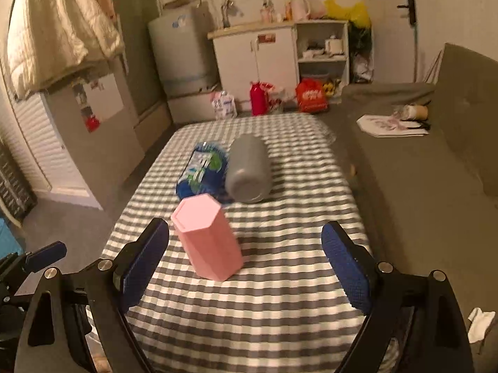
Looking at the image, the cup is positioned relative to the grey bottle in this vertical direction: down.
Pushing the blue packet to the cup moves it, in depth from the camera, closer
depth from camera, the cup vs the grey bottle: closer
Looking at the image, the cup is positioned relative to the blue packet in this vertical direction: down.
